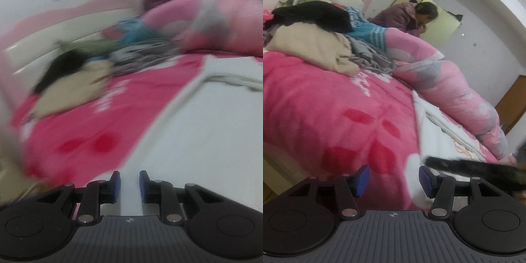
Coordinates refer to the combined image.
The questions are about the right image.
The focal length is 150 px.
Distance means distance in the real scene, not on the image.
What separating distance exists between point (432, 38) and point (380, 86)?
2.010m

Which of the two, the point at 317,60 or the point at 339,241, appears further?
the point at 317,60

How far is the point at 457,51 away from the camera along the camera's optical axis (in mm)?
2240

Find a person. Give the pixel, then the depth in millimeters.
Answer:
[410,14], 844 millimeters

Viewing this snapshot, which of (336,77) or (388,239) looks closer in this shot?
(388,239)

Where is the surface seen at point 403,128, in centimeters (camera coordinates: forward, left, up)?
(31.9, -2.0, 0.7)

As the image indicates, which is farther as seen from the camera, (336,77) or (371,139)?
(336,77)

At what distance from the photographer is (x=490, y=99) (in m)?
2.505

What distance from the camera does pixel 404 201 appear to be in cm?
19.0

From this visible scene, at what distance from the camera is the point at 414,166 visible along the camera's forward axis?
226mm

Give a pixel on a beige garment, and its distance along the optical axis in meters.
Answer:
(312, 46), 0.267 meters

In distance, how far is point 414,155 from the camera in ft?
0.832

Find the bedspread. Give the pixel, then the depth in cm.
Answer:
[312,113], 18.4 cm

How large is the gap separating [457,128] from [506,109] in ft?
7.509

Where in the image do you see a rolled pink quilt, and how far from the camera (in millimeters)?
(450, 85), 764 millimeters

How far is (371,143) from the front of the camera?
207 mm

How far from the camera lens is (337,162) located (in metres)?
0.186

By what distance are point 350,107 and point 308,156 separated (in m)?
0.102

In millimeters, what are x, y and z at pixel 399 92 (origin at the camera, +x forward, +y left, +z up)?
(578, -20, 151)

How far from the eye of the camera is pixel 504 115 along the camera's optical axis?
2123 mm

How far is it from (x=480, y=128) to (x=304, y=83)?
1.045m
